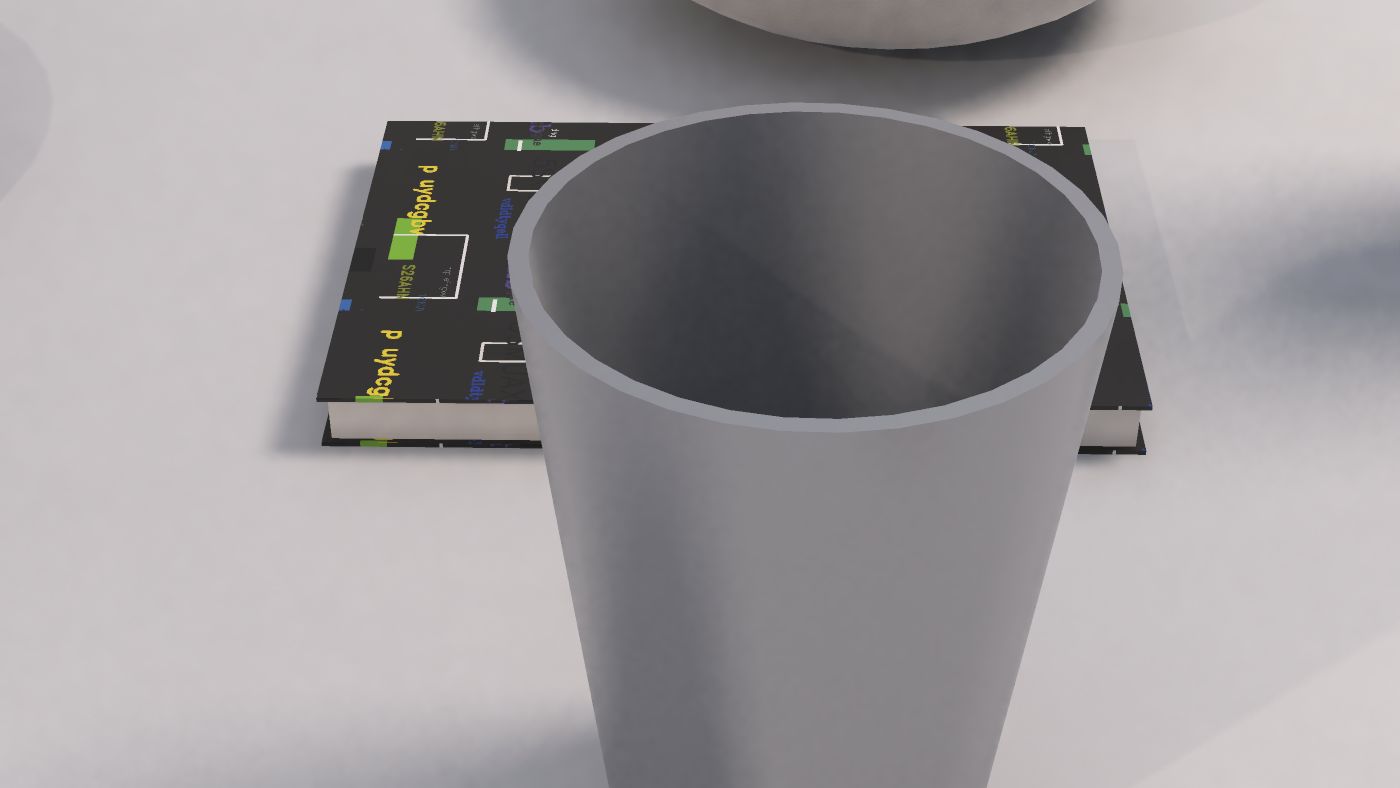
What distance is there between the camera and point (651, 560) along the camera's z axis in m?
0.324

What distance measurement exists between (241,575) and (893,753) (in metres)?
0.160

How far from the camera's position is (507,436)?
1.591ft

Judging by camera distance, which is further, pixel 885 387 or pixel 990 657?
pixel 885 387

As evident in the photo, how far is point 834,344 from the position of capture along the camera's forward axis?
38.6 centimetres

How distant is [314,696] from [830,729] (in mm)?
124

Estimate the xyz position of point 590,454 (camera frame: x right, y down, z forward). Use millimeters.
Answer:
(-15, 8, 320)

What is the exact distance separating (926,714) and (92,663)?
172 millimetres

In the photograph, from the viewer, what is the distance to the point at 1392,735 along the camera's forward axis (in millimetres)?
416

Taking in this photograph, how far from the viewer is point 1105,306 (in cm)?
32.2

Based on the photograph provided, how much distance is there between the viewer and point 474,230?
20.92 inches

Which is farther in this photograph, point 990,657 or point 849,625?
point 990,657

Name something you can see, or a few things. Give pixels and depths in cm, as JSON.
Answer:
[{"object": "cup", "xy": [808, 531], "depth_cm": 31.0}]

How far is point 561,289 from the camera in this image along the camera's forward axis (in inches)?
13.85

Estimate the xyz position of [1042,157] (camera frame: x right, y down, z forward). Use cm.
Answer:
(8.3, -5.7, 55.9)

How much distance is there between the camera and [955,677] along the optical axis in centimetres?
34.0

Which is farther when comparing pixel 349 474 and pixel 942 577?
pixel 349 474
